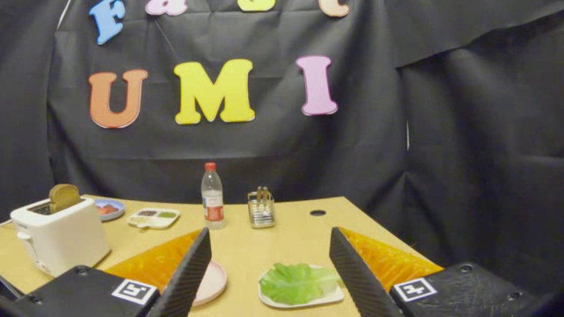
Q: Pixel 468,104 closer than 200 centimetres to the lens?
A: Yes
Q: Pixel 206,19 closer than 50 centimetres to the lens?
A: No
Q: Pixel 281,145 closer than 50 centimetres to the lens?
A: No
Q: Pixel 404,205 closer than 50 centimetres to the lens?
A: No
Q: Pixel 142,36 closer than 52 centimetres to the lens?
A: No
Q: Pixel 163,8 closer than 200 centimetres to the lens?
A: Yes
